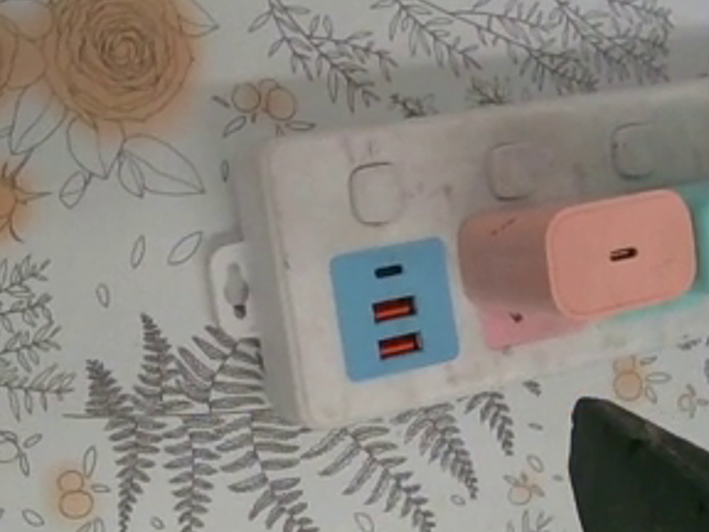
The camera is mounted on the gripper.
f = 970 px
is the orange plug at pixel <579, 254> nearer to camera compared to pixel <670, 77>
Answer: yes
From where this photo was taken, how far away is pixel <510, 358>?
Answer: Around 27.6 centimetres.
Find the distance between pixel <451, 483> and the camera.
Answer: Pixel <451, 483> sits about 30.4 centimetres away.
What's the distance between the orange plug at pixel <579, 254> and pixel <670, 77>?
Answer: 12.8 centimetres
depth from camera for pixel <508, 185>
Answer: About 27.3 centimetres.
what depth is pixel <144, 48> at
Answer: Estimated at 26.4 centimetres.
